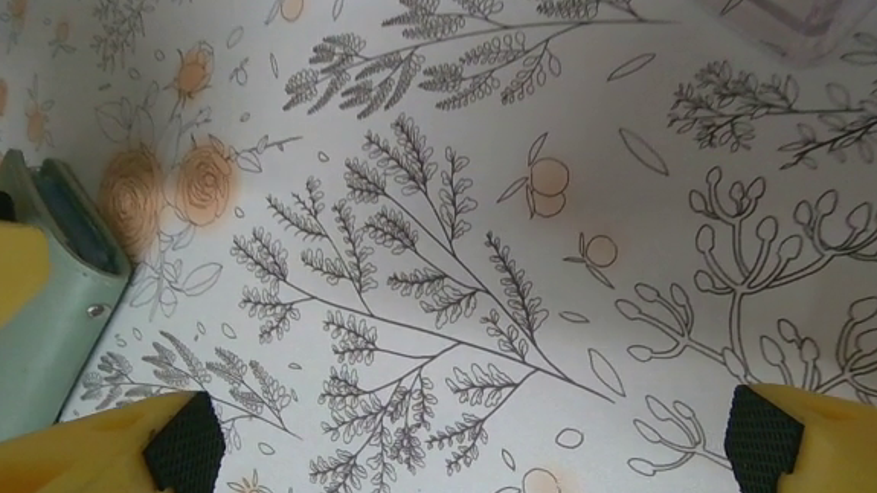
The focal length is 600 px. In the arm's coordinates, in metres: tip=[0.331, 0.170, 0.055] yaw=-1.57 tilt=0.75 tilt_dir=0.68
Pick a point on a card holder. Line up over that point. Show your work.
Card holder: pixel (28, 365)
Spot straight below the gripper: (572, 370)
Offset right in the picture ≈ -0.196 m
Offset up in the picture ≈ -0.010 m
Picture right, in the arm's axes = (cos(yaw), sin(yaw)) = (cos(-1.57), sin(-1.57)) = (0.001, -1.000)
Picture up, in the arm's axes = (-sin(yaw), cos(yaw)) = (1.000, 0.001)
Move = offset right × picture right + offset up × picture up = -0.196 × (0.001, -1.000) + (-0.010) × (1.000, 0.001) = (-0.010, 0.196) m
Target = tip + move = (0.331, 0.170) + (-0.010, 0.196) = (0.321, 0.366) m
Length of the move = √((-0.010)² + 0.196²) = 0.196 m
Already lined up (within 0.02 m)? 0.196 ≥ 0.02, so no
